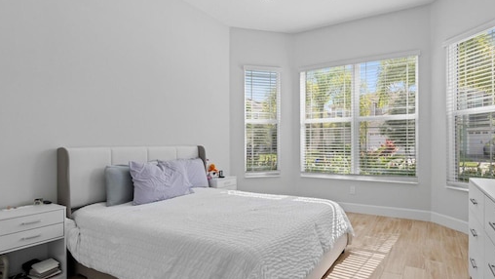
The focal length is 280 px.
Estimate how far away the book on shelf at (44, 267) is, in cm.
218.8
